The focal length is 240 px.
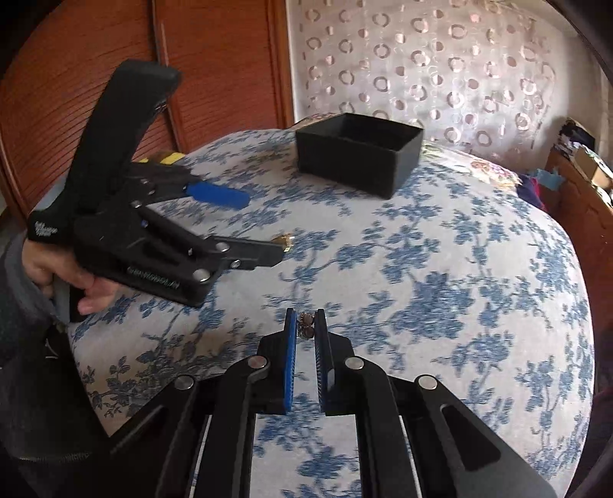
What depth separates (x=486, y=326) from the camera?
0.130 m

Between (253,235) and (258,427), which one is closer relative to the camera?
(258,427)

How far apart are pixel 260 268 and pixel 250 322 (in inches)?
1.87

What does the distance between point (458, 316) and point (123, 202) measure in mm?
229

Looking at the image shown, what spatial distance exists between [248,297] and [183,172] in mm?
122

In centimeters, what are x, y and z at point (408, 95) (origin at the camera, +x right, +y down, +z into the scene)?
(86.5, -137.2, 149.9)

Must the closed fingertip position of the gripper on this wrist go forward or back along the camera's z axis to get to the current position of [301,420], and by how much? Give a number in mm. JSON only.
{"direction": "back", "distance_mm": 22}

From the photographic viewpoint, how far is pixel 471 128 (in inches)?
54.02

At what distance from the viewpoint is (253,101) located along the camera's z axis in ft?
3.451

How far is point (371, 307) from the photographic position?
15.4 cm

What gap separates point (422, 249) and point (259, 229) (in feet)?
0.487

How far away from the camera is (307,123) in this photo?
4.070 ft

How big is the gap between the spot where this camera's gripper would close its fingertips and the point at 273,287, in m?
0.051

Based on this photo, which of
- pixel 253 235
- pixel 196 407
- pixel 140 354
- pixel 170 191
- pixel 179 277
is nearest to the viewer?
pixel 196 407

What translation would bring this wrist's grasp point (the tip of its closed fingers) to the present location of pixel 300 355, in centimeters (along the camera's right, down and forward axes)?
(-0.4, 2.2, 0.6)

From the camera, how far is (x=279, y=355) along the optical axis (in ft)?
0.285

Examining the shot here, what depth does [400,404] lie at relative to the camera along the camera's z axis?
0.065 metres

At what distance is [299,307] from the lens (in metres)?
0.158

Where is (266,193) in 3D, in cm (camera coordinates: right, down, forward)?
(-4.5, -7.4, 26.1)

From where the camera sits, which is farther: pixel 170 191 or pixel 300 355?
pixel 170 191

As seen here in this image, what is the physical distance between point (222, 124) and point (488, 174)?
1350mm

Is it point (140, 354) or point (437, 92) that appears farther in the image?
point (437, 92)

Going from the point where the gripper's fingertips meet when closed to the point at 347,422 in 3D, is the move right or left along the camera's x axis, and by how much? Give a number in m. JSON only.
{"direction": "right", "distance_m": 0.022}

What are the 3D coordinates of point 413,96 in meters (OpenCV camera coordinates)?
(0.903, -1.357, 1.484)

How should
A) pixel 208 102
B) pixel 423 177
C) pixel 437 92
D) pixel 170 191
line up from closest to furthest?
pixel 170 191 < pixel 423 177 < pixel 208 102 < pixel 437 92

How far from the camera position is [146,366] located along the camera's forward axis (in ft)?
0.417

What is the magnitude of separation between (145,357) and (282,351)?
0.398 ft
